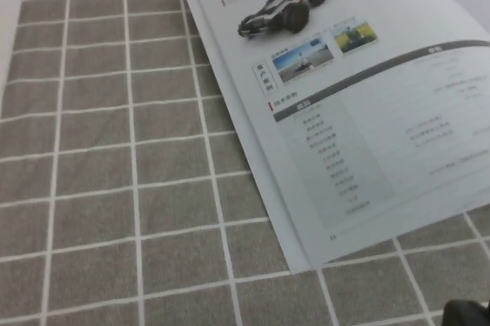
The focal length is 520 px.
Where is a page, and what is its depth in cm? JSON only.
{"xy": [389, 109], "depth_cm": 32.5}
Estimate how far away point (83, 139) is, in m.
0.340
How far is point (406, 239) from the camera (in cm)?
29.2
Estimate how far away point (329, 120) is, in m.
0.332
